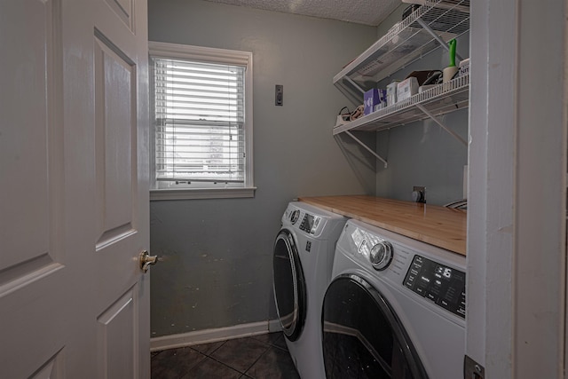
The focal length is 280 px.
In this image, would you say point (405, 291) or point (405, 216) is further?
point (405, 216)

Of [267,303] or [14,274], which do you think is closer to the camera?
[14,274]

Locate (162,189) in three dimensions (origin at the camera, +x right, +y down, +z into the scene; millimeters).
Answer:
(-837, 0, 1966)

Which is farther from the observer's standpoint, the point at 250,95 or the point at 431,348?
the point at 250,95

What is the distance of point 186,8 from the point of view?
1.96m

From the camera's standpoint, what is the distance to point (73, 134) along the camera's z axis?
61 cm

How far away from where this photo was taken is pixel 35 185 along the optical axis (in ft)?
1.70

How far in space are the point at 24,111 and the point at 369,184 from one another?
2240 mm

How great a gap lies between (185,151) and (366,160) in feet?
4.73

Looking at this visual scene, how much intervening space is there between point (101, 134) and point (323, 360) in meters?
1.20

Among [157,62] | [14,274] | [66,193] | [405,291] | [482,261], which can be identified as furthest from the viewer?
[157,62]

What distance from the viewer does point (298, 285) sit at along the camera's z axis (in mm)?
1425

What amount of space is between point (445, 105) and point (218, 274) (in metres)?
1.81

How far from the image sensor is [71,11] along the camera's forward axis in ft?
1.98

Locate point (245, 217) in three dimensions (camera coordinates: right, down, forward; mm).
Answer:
(-289, 206, 2129)

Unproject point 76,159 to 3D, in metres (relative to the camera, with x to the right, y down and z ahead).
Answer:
(-0.45, -0.07, 0.62)

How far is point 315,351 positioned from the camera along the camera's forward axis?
4.31ft

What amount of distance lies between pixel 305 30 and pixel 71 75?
197 cm

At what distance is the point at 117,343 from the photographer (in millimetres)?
840

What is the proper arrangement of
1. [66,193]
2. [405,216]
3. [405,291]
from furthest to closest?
[405,216]
[405,291]
[66,193]

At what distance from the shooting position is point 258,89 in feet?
6.95

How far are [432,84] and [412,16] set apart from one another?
1.14ft

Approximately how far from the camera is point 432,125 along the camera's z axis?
1.79 m
